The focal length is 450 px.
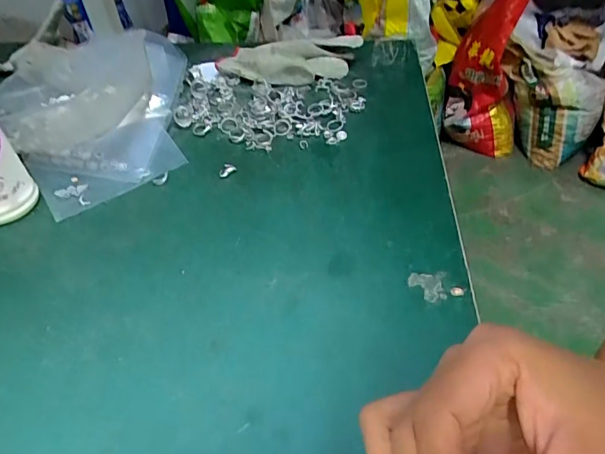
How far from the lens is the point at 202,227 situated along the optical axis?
1.477 feet

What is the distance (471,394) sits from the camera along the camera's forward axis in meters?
0.15

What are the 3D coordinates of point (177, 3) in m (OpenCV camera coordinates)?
(-0.419, -0.751, 1.505)

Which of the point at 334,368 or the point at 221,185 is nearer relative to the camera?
the point at 334,368

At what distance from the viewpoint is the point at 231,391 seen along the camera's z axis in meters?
0.33

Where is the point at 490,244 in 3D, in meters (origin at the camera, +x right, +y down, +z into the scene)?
(0.566, 0.051, 1.349)

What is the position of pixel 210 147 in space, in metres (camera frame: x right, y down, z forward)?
(-0.109, -0.095, 0.531)

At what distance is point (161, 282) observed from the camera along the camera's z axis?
1.332 feet

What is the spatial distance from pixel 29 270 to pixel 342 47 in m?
0.50

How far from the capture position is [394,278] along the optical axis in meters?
0.39

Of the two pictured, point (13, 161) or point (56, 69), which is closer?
point (13, 161)

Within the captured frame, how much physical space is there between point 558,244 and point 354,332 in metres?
1.24

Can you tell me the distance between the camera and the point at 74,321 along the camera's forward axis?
37.5 centimetres

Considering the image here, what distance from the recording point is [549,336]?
114.8cm

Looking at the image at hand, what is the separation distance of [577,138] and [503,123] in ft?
0.84

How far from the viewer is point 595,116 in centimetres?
154.3

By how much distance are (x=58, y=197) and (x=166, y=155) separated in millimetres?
121

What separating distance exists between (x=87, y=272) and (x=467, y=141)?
1.61 metres

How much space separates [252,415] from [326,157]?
29.9cm

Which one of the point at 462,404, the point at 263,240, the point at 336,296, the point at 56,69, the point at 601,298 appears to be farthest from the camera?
the point at 601,298

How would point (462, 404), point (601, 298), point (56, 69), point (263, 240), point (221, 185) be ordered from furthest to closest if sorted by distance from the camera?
point (601, 298), point (56, 69), point (221, 185), point (263, 240), point (462, 404)

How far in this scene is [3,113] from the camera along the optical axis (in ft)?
1.93
